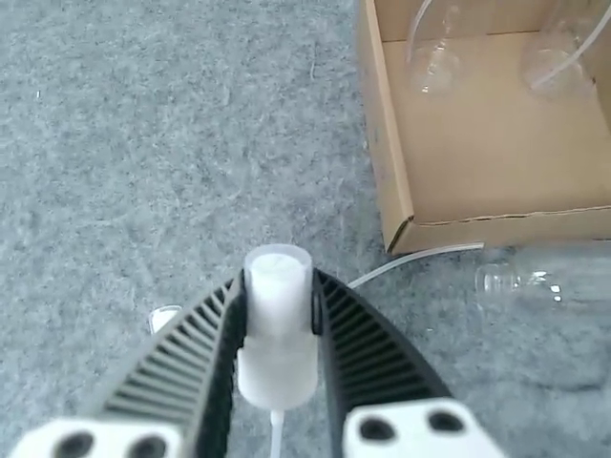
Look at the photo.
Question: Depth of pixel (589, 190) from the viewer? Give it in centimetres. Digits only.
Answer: 29.3

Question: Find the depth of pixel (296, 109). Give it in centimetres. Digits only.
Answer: 33.0

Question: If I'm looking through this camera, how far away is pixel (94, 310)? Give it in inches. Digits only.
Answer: 10.7

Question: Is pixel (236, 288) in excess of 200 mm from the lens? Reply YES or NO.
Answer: NO.

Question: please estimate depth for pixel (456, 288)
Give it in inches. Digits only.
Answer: 10.3

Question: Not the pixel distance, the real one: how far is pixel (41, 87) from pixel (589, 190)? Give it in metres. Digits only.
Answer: 0.424

